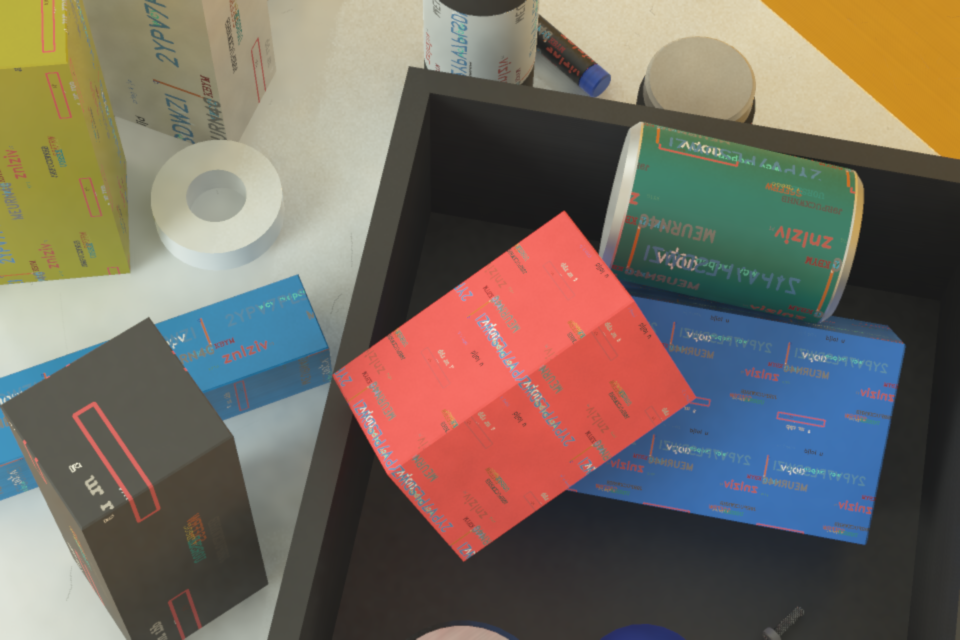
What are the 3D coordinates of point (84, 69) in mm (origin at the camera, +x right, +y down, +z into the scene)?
(-185, -117, 943)

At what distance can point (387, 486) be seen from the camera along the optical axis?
1.01 metres

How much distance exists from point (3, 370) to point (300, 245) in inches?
6.59

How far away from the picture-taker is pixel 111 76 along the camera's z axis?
1068 millimetres

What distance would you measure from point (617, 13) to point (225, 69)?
0.785ft

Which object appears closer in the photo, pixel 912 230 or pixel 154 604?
pixel 154 604

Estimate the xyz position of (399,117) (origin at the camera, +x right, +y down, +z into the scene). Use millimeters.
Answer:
(-39, -97, 968)

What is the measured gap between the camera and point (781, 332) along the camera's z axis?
929 millimetres

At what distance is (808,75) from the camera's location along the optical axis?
3.694 feet

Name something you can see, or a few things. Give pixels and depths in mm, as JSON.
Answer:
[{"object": "box", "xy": [512, 387], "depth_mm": 835}, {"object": "bolt", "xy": [782, 625], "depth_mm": 972}]

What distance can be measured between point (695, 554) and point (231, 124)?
1.101 ft

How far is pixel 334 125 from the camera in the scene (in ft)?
3.63

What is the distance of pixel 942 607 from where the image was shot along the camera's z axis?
35.39 inches

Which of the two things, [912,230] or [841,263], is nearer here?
[841,263]

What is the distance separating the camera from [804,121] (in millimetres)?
1112

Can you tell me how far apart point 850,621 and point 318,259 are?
1.092ft

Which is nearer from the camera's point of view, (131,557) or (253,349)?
(131,557)

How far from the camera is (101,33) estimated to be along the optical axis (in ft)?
3.38
